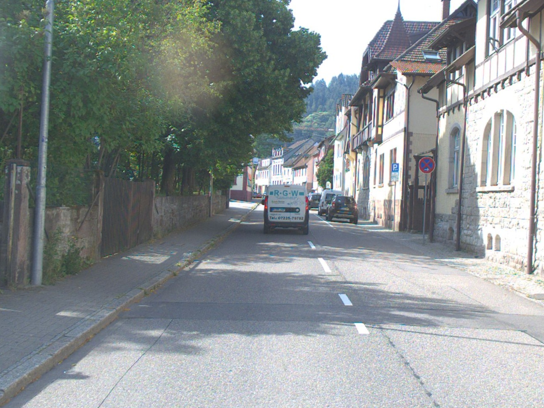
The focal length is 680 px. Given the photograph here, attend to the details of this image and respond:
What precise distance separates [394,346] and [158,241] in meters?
11.8

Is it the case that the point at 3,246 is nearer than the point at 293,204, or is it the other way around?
the point at 3,246

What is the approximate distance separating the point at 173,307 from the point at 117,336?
6.19 ft

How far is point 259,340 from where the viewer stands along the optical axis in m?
7.10

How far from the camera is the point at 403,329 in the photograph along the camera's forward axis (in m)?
7.78

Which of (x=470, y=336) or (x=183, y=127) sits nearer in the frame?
(x=470, y=336)

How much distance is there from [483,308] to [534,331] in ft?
4.90

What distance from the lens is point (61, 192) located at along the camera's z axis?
11.1 meters

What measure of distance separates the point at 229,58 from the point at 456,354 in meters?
17.9

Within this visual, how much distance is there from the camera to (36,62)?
9.66 m

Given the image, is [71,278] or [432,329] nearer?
[432,329]

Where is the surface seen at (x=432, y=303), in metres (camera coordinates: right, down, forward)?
(2.34, 1.39, 9.84)

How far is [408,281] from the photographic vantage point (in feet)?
40.4

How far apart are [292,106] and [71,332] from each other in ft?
73.7

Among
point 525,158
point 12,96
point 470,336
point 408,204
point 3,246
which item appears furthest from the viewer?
point 408,204

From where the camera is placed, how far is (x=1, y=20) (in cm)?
905

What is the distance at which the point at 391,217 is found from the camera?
35515mm

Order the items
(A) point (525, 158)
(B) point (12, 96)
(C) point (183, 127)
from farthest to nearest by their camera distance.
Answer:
(C) point (183, 127), (A) point (525, 158), (B) point (12, 96)

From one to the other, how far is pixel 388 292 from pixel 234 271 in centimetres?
349

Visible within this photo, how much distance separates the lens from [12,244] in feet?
30.4

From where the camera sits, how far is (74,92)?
976 cm

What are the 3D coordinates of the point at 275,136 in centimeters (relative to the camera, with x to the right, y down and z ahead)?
(16, -318, 3349)

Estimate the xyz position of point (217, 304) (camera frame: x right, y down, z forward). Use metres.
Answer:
(-0.73, 1.29, 9.24)
